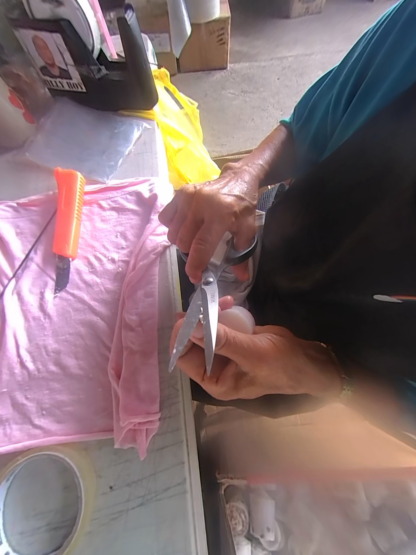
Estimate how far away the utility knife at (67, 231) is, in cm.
26.3
